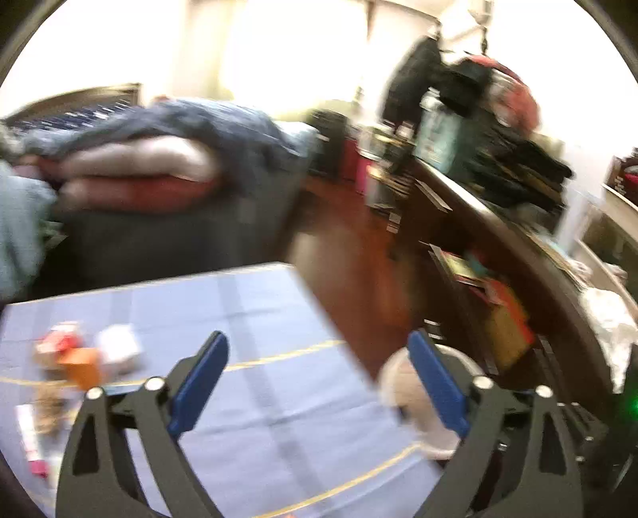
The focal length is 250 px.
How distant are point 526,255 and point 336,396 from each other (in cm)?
50.6

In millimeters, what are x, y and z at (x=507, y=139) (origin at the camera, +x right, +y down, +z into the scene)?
(528, -353, 470)

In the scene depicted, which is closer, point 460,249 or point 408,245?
point 460,249

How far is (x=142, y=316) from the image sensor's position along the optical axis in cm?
24.9

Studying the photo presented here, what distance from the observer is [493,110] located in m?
0.61

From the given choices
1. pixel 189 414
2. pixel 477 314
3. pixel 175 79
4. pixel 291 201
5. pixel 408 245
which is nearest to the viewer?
pixel 189 414

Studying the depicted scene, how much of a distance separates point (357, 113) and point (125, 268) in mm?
2868

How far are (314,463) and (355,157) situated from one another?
2.73m

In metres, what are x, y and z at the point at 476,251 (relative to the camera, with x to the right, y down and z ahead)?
(0.609, -0.052, 0.814)

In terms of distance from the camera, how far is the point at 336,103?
95.29 inches

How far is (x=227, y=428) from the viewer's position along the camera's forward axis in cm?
17.6

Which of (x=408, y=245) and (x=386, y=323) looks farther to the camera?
(x=408, y=245)

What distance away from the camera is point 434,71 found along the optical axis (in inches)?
39.24

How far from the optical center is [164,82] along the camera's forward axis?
194.7 cm

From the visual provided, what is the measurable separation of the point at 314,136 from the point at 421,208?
3.525 feet

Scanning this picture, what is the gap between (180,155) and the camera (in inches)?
14.54

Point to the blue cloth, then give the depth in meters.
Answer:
(279, 398), 0.215 meters

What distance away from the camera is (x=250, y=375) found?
230mm
